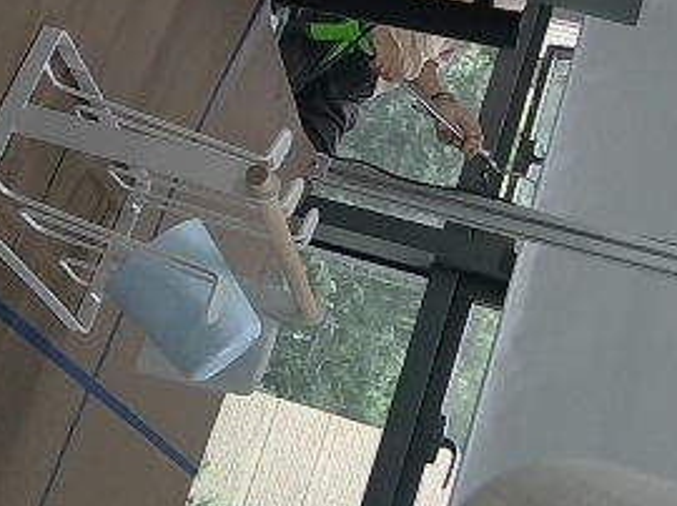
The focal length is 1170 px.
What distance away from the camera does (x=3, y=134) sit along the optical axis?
0.688 metres

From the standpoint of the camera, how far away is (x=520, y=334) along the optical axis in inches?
104.18

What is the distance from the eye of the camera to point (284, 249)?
73.6cm

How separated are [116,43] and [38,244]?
152 mm

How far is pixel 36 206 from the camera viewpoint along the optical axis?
0.712m

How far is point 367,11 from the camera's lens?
1208 millimetres

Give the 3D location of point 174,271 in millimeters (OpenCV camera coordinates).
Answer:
(-99, 11, 707)

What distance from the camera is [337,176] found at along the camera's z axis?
4.630 ft

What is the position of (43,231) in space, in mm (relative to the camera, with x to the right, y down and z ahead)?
(-193, -14, 767)

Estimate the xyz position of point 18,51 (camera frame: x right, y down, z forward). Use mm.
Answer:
(-192, -121, 693)

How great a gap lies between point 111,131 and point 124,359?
36.6 centimetres

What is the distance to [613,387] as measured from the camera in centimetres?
257.9

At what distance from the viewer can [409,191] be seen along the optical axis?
1.389 m

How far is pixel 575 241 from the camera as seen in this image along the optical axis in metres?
1.357

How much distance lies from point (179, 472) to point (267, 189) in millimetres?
664
